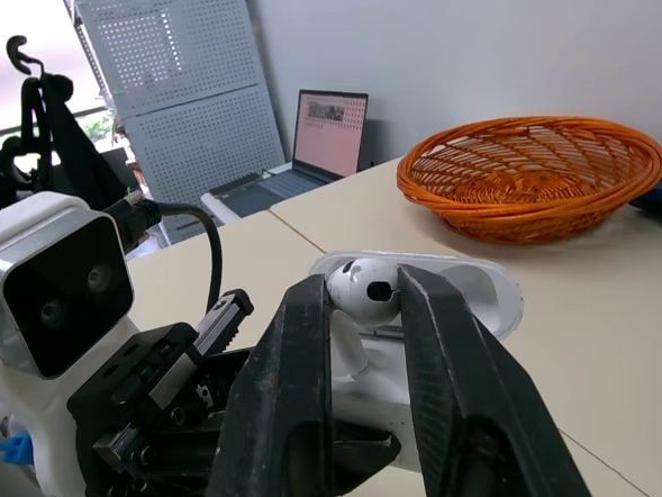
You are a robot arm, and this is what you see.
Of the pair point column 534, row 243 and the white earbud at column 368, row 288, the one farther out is point column 534, row 243.
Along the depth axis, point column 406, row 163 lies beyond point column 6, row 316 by 47.7 cm.
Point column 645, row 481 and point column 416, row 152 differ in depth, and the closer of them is point column 645, row 481.
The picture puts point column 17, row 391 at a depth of 13.3 cm.
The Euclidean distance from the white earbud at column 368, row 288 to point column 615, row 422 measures 28.8 cm.
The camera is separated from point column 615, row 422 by 29.0 cm.
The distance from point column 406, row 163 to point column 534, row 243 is 20.0 cm.
